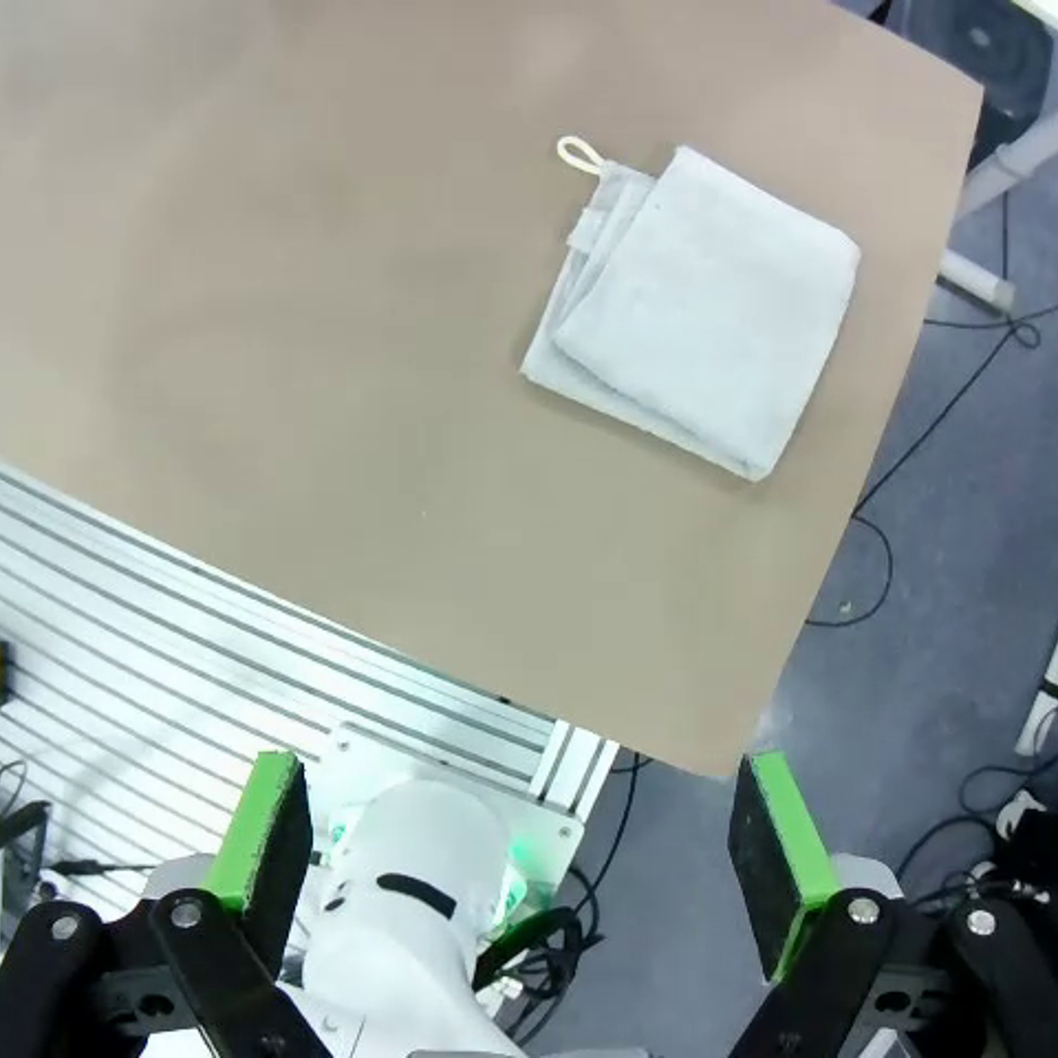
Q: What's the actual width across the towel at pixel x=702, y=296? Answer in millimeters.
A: 188 mm
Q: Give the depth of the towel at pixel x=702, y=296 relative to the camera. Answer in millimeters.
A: 493 mm
